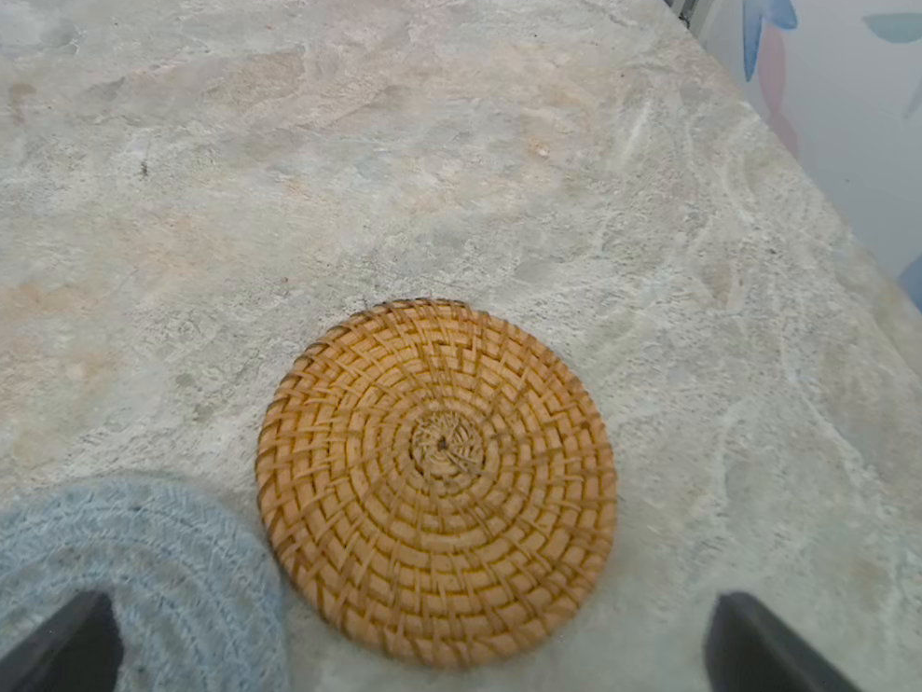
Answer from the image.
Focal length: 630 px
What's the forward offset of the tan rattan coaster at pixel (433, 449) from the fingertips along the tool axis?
Estimated 85mm.

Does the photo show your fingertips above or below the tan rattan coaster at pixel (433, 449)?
In the photo, the fingertips are below the tan rattan coaster at pixel (433, 449).

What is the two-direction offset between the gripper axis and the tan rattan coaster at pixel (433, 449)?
Go 8mm right and 44mm down.

